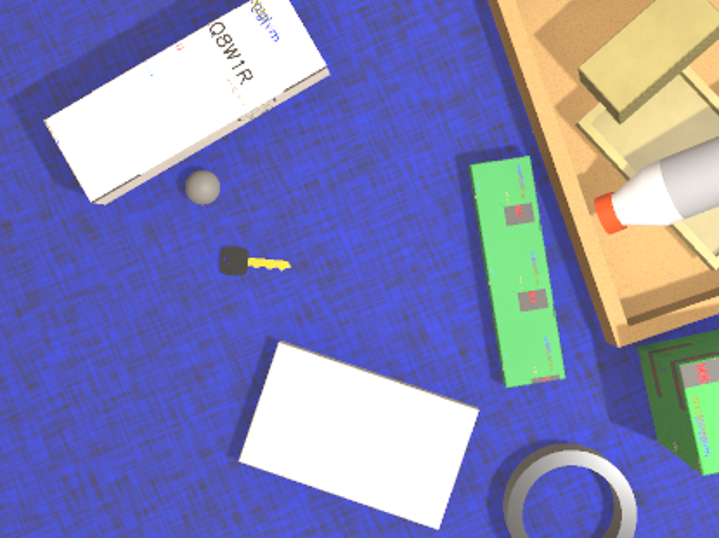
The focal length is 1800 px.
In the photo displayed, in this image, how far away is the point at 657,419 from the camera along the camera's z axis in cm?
140.7

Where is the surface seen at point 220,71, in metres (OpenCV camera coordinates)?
(-0.105, -0.150, 1.364)

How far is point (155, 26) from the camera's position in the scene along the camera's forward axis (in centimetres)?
143.6

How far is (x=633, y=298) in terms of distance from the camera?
143.1 centimetres

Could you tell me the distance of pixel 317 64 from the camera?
1363 mm

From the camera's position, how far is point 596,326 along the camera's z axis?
143.5cm

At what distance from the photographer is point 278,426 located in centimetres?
141.4

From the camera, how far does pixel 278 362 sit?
55.61 inches

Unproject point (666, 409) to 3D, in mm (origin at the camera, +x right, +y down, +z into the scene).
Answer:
(227, 104, 1343)

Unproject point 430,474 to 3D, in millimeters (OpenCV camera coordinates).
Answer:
(55, 161, 1412)

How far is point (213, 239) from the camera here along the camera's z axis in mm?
1438

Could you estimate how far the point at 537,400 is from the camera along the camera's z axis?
4.712 feet
